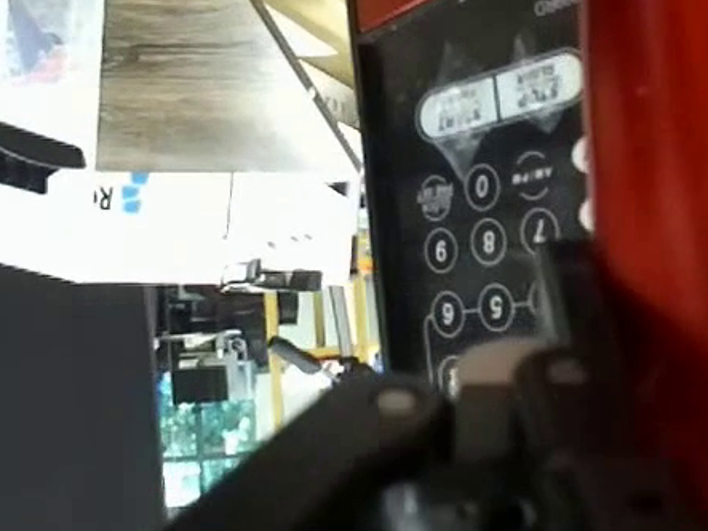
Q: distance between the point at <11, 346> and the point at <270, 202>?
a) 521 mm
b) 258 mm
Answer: a
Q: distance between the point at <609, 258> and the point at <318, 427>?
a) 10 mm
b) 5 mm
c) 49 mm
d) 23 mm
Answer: c
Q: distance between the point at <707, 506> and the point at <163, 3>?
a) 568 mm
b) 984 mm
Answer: b
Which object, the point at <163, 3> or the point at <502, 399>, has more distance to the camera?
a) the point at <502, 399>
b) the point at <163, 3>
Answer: b
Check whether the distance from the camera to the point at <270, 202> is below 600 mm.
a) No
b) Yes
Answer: a
